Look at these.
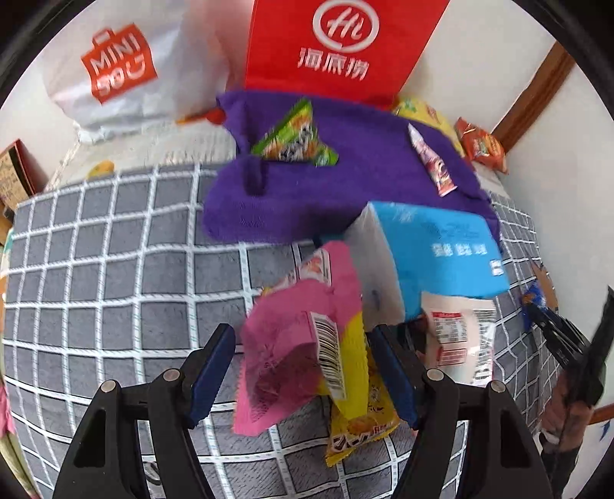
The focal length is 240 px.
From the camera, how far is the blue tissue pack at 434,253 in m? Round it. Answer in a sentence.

Along the camera's viewing axis, the blue tissue pack at 434,253 is 0.15 m out.

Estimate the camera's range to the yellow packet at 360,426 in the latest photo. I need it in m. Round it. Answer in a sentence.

The yellow packet at 360,426 in the latest photo has a depth from the camera of 0.11 m.

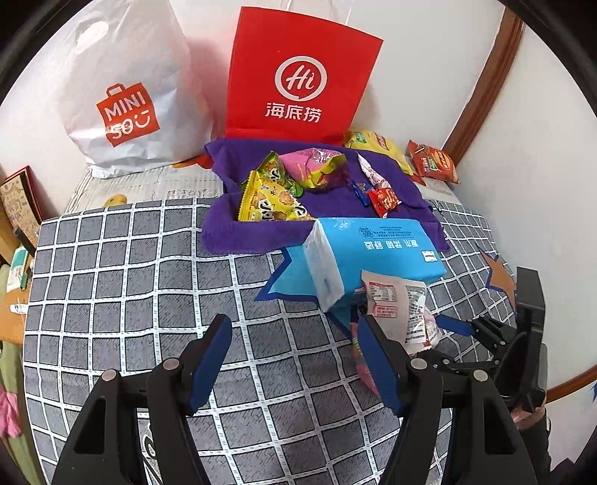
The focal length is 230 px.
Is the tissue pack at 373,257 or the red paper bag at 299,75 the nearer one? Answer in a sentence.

Of the tissue pack at 373,257 and the red paper bag at 299,75, the shallower in depth is the tissue pack.

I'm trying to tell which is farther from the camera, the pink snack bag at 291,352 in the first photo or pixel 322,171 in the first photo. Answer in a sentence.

Of the pink snack bag at 291,352 in the first photo and pixel 322,171 in the first photo, the more remote from the camera is pixel 322,171 in the first photo.

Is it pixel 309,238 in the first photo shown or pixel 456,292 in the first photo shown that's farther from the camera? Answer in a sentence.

Between pixel 309,238 in the first photo shown and pixel 456,292 in the first photo shown, the more distant from the lens is pixel 309,238 in the first photo shown.

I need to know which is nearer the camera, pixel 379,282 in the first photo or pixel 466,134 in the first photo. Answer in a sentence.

Weighing pixel 379,282 in the first photo against pixel 466,134 in the first photo for camera distance, the nearer is pixel 379,282 in the first photo.

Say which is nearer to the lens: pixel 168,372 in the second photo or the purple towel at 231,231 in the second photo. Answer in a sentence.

Between pixel 168,372 in the second photo and the purple towel at 231,231 in the second photo, the one closer to the camera is pixel 168,372 in the second photo.

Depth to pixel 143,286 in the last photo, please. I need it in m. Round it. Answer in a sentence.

Seen from the camera, pixel 143,286 in the last photo lies at a depth of 0.20 m.

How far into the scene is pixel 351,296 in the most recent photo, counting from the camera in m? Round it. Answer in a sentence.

Measured from the camera, pixel 351,296 in the most recent photo is 0.20 m away.

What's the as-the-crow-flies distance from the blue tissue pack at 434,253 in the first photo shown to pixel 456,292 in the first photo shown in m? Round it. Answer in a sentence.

The real-world distance between the blue tissue pack at 434,253 in the first photo shown and pixel 456,292 in the first photo shown is approximately 0.03 m.

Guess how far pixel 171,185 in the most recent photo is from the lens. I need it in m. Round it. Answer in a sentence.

Measured from the camera, pixel 171,185 in the most recent photo is 0.30 m away.

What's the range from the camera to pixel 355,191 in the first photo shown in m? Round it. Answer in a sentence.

Along the camera's viewing axis, pixel 355,191 in the first photo shown is 0.23 m out.

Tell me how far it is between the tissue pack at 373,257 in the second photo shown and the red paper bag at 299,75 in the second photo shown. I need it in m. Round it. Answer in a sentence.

The vector from the tissue pack at 373,257 in the second photo shown to the red paper bag at 299,75 in the second photo shown has a length of 0.30 m.

